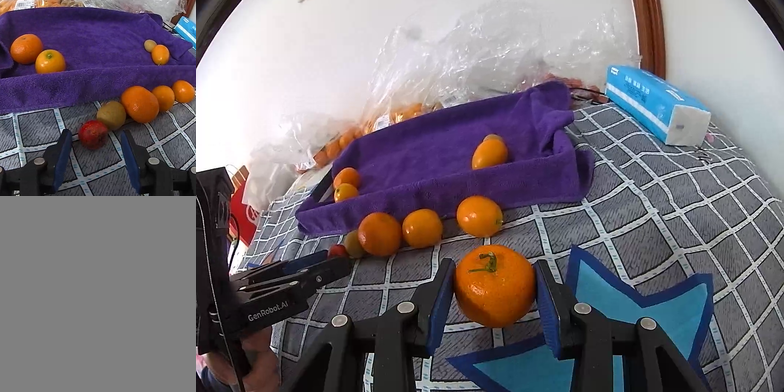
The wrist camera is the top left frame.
Input: Which is the more faraway one, the grey checked bedspread at pixel [8, 140] or the purple towel at pixel [89, 38]?
Output: The purple towel.
Input: Which is the more faraway one, the yellow-green fruit at pixel [112, 114] or the small orange fruit at pixel [160, 54]?
Output: The small orange fruit.
Input: Give your best guess for how wide the red fruit at pixel [93, 137] is. I need it in cm.
Output: 2.3 centimeters.
Input: Judging from the image, how far is the small orange fruit at pixel [160, 54] from the purple towel at pixel [89, 38] (cm)?
Output: 12.1 centimeters.
